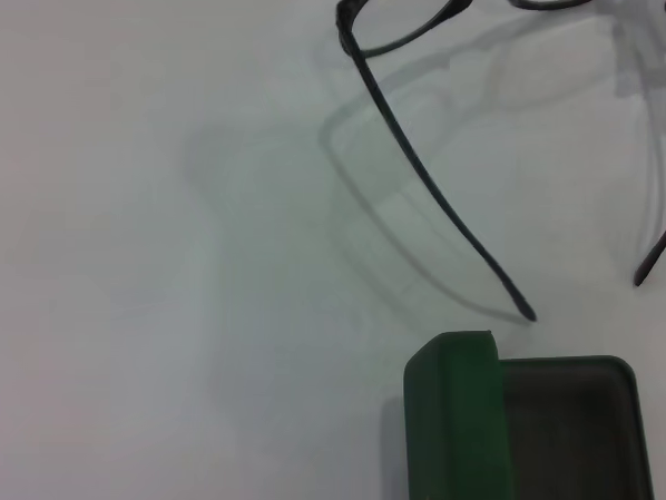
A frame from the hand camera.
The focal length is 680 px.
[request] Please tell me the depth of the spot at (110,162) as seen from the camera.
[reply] 35.2 centimeters.
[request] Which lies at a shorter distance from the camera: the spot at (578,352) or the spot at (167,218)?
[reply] That would be the spot at (578,352).
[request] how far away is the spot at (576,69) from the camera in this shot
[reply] Approximately 31.4 centimeters.
